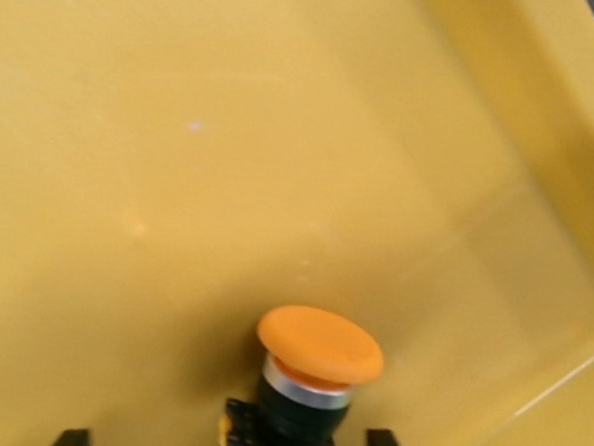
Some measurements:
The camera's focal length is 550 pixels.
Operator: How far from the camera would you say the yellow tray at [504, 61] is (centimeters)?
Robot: That's 16.8 cm.
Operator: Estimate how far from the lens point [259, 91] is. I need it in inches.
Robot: 6.6 in from the camera.
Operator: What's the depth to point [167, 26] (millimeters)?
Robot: 159 mm.
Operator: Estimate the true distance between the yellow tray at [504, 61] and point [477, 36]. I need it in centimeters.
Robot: Around 1.1 cm, point to point.
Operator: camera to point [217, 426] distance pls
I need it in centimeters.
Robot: 18.8 cm from the camera.
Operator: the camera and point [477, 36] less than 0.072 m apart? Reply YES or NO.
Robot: NO.
